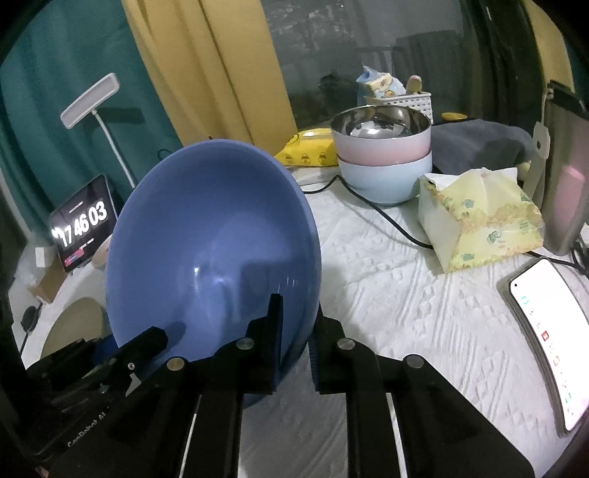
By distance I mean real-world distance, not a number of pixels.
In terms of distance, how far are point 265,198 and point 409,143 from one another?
0.484 ft

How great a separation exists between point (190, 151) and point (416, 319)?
0.200 meters

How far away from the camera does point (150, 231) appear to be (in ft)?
0.511

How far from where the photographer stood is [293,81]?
619mm

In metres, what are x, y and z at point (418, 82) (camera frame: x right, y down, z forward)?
(0.209, -0.261, 0.263)

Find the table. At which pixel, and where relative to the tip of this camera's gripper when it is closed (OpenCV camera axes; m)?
(405, 301), offset (0.090, 0.012, 0.032)

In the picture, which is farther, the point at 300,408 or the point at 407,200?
the point at 407,200

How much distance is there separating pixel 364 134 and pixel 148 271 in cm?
27.7

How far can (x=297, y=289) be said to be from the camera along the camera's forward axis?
0.138 meters

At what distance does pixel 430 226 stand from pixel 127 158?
0.568m

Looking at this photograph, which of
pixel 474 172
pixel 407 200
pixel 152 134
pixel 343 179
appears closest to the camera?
pixel 474 172

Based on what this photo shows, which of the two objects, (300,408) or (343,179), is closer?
(300,408)

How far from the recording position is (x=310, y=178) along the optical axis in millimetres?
351

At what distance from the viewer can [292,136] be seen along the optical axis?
1.327 feet

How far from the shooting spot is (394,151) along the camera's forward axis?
18.7 centimetres

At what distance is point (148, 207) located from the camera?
0.487 feet

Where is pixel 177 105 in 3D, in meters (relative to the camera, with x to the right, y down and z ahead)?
(-0.211, -0.250, 0.328)

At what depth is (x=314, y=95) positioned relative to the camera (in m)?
0.652
